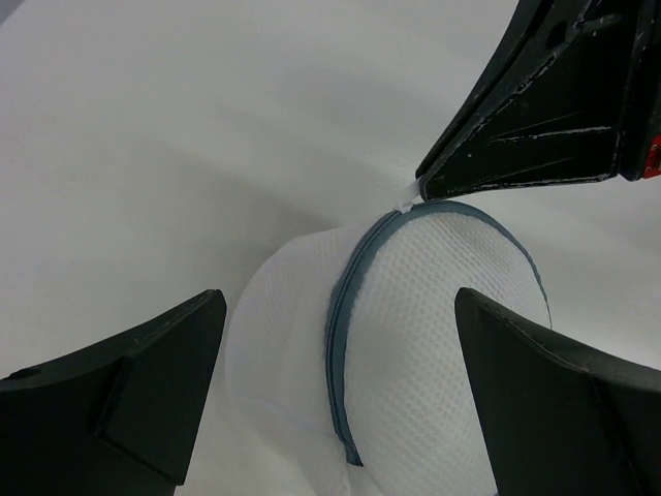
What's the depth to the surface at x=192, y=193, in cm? 33.6cm
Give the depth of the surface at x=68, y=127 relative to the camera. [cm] 33.0cm
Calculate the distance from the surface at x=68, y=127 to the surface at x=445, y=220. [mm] 317mm
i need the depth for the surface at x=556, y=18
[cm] 14.3cm
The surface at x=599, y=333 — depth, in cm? 38.2cm
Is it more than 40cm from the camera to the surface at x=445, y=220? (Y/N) N
